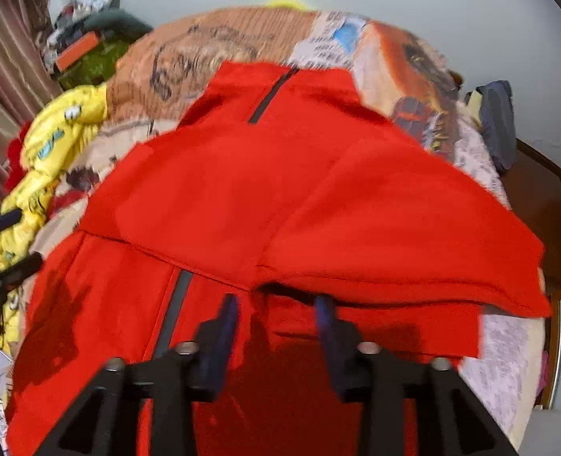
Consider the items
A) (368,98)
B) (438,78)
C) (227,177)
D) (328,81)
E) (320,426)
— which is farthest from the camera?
(438,78)

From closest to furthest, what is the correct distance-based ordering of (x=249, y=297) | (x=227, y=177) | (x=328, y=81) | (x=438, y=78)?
(x=249, y=297), (x=227, y=177), (x=328, y=81), (x=438, y=78)

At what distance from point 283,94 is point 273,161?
11.2 cm

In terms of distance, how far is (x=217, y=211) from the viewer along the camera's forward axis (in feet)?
0.60

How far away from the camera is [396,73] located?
0.34 meters

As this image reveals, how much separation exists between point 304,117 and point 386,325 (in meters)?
0.20

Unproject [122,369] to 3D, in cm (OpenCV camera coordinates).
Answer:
(-5.3, 4.6, 5.9)

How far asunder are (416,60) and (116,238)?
1.937 feet

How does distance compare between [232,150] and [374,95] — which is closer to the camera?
[232,150]

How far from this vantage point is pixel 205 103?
329 millimetres

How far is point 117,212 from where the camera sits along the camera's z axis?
0.21m

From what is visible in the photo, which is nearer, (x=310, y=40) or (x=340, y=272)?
(x=340, y=272)

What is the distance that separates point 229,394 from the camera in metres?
0.12

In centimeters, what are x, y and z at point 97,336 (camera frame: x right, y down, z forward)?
(-14.5, 8.4, 13.9)

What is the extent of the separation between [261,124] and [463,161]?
0.27 meters

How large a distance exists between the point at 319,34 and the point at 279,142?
344 mm

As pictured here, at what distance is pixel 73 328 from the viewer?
0.14 m

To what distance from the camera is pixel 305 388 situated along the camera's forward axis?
0.12 m

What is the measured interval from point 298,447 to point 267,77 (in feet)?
1.27

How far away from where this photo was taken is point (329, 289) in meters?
0.13

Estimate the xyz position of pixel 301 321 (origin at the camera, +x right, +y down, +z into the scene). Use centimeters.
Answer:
(1.2, 5.5, 13.6)

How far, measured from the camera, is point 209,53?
386 mm

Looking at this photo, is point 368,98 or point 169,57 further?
point 169,57
